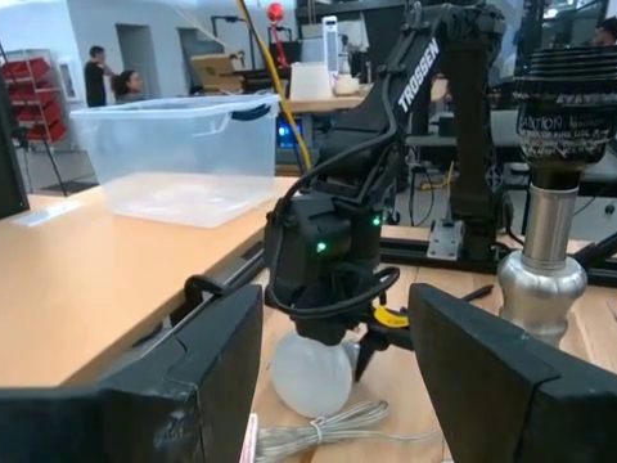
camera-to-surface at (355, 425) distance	44.3 cm.
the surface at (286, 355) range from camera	45.8 cm.
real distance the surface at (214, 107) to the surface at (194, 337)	81.4 cm.
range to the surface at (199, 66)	260.1 cm.
